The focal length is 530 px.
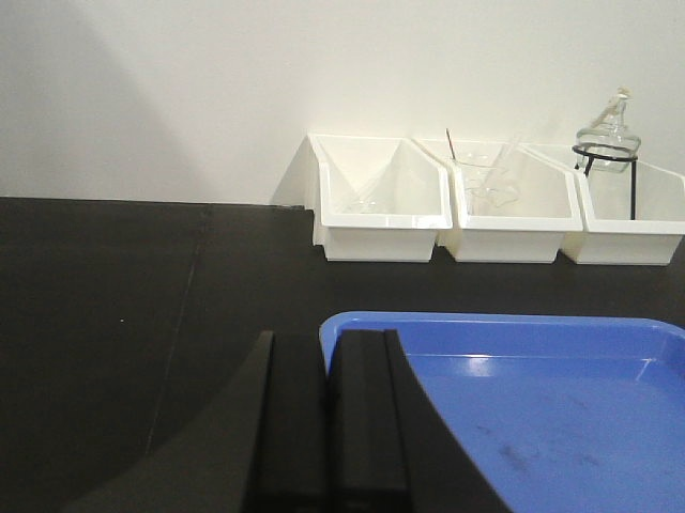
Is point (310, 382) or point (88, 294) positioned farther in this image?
point (88, 294)

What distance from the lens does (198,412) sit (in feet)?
1.264

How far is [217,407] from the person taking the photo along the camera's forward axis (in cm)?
8.3

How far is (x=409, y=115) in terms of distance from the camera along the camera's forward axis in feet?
2.616

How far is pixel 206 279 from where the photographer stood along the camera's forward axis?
573mm

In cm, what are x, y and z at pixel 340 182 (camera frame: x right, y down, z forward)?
(1.6, -8.1, 80.3)

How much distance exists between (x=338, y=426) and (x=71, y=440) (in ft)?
1.104

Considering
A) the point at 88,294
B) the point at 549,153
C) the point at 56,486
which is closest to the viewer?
the point at 56,486

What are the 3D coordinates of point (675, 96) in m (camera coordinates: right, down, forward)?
(0.550, -0.222, 0.849)

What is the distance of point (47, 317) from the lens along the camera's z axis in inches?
18.95

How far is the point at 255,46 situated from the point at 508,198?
416mm

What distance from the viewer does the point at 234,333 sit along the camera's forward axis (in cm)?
48.1

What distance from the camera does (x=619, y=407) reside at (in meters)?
0.422

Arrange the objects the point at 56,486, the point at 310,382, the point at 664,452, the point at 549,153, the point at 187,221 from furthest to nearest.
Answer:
1. the point at 549,153
2. the point at 187,221
3. the point at 664,452
4. the point at 56,486
5. the point at 310,382

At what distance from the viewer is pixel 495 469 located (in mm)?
355

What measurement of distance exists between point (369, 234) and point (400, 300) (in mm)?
103

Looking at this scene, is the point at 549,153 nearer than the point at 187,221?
No

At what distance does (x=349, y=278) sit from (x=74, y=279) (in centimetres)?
29.0

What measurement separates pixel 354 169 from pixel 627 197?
0.388 m

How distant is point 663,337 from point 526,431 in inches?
7.24

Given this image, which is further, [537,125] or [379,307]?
[537,125]

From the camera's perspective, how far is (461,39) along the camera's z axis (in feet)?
2.512

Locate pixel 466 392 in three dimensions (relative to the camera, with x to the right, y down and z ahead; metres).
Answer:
(0.108, 0.126, 0.425)
